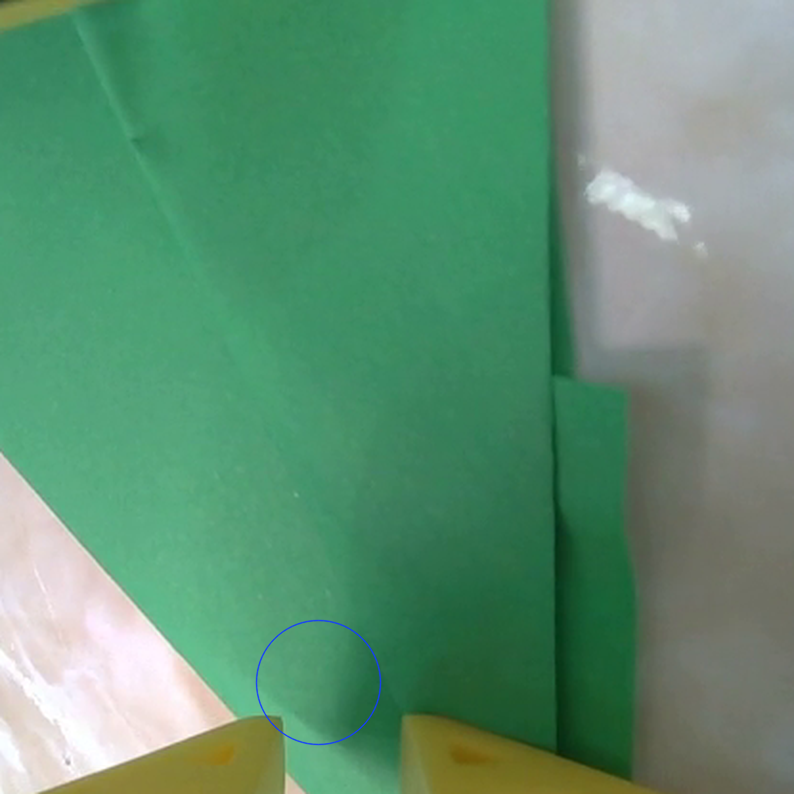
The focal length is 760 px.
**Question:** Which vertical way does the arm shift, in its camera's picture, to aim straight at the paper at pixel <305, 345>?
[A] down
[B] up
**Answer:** [B]

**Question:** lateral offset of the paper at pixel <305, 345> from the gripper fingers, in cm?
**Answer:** Left by 0.5 centimeters

